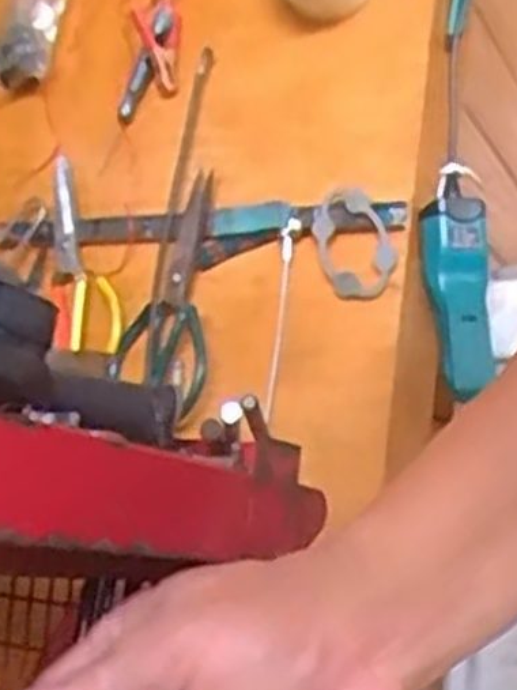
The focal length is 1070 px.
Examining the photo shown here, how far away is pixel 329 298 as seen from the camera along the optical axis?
91.2cm

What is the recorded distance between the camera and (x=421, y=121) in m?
0.904

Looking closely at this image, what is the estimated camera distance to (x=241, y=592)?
1.071 ft

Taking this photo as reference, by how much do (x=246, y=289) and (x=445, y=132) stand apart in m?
0.216

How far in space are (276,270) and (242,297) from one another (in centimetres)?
3.9

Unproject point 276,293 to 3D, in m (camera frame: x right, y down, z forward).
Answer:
(0.017, -0.045, 0.959)

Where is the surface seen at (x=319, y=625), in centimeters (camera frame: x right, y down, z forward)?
(1.8, 8.6, 32.2)

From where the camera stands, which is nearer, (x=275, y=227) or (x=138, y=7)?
(x=275, y=227)

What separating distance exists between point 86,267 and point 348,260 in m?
0.273

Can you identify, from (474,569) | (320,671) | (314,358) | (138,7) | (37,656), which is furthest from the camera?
(138,7)

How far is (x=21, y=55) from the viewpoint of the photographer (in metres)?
1.089

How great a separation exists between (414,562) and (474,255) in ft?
1.890

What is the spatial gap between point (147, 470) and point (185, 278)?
1.906 feet

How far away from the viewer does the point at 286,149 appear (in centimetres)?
94.9

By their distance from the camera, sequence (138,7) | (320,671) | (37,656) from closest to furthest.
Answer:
(320,671) < (37,656) < (138,7)

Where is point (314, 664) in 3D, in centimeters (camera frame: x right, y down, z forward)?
(1.7, 9.7, 31.5)

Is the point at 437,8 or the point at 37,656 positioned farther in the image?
the point at 437,8

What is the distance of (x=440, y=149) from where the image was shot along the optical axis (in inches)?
35.92

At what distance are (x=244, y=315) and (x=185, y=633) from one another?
656 mm

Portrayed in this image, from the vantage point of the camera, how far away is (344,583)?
1.107ft

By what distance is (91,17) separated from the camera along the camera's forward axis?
1079mm

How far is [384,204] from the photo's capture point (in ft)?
2.946

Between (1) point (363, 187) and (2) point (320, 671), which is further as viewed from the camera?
(1) point (363, 187)
